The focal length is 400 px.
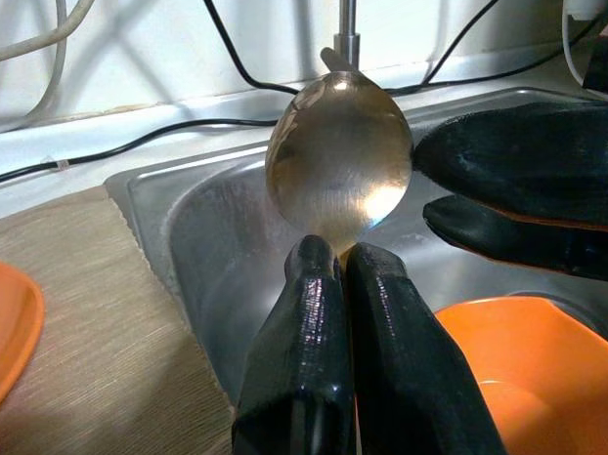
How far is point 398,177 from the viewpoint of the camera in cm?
11.4

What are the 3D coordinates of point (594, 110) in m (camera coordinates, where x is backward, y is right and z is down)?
(-0.085, 0.063, -0.025)

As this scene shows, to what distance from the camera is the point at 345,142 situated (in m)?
0.117

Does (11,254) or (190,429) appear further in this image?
(11,254)

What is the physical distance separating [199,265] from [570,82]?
545 mm

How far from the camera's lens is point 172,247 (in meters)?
0.274

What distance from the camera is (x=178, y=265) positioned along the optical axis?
27.3 cm

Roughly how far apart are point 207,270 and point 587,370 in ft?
1.086

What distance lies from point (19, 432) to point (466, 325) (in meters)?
0.320

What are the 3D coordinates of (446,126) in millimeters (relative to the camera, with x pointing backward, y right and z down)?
(-103, 37, -27)

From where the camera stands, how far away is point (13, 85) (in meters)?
0.356

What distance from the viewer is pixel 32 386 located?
0.531 ft

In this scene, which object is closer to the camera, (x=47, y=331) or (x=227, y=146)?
(x=47, y=331)

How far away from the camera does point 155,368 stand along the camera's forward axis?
165 millimetres

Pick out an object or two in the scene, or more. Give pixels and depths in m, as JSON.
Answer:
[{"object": "metal spoon", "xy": [336, 167], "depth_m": 0.116}]

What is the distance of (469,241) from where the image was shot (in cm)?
13.2

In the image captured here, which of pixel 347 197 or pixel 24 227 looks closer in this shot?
pixel 347 197

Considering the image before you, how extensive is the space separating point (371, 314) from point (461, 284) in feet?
1.573
